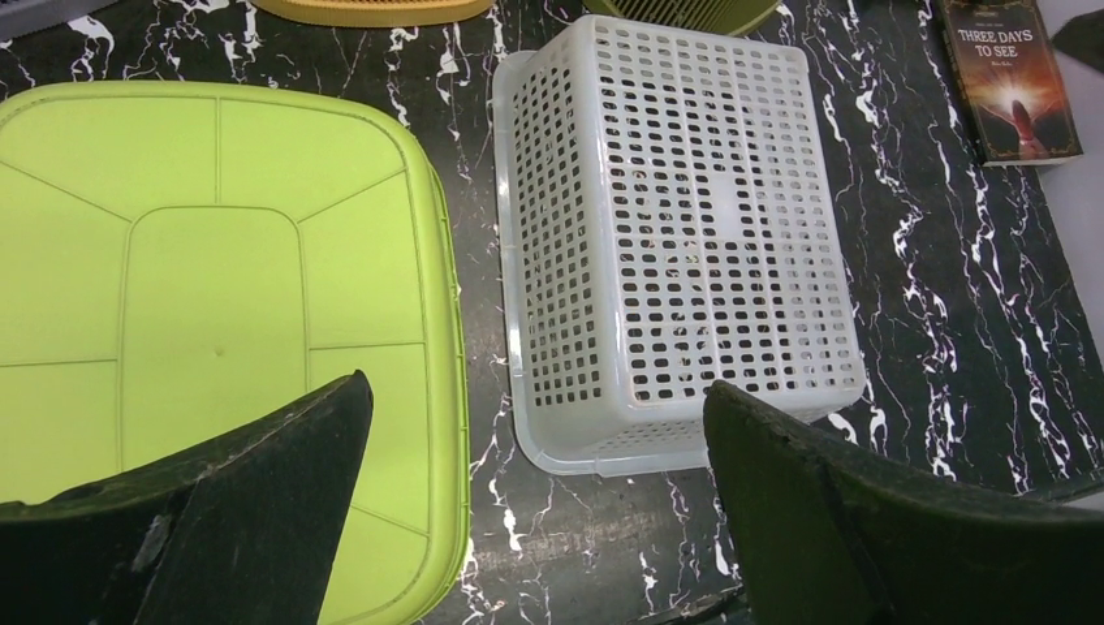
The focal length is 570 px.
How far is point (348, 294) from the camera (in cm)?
31.7
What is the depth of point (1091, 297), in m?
0.622
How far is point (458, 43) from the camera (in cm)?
46.0
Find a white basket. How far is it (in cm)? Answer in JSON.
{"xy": [676, 280], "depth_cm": 35.9}
